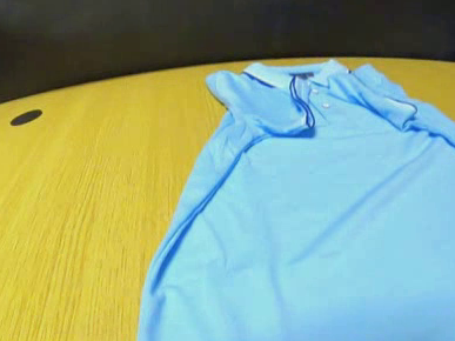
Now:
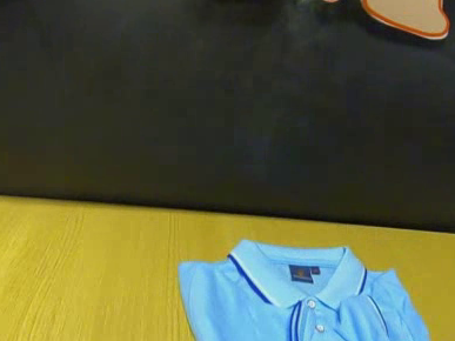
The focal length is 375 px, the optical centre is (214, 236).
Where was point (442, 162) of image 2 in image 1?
[394, 5]
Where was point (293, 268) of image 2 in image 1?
[293, 74]
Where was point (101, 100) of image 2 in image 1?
[129, 1]
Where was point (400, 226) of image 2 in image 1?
[381, 61]
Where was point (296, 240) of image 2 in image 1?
[296, 64]
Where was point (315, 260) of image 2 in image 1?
[309, 68]
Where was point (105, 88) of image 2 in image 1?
out of view
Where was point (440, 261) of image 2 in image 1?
[418, 75]
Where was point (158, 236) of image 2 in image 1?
[191, 80]
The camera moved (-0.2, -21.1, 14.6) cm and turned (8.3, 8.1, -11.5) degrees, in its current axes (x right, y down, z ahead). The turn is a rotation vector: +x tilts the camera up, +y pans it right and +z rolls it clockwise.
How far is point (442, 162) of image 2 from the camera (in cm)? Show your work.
Match in image 1: (394, 5)
Lens distortion: too large to triangulate
Depth: about 47.0 cm
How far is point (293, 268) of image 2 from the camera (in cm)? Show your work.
Match in image 1: (293, 74)
Lens distortion: too large to triangulate
Depth: about 41.1 cm
